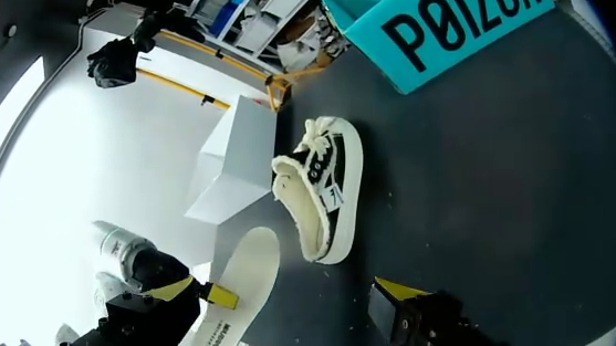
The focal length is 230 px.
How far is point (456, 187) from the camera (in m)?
0.227
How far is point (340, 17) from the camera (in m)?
0.302
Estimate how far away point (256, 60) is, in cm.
214.5
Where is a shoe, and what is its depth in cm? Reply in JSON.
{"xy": [317, 179], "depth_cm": 32.7}
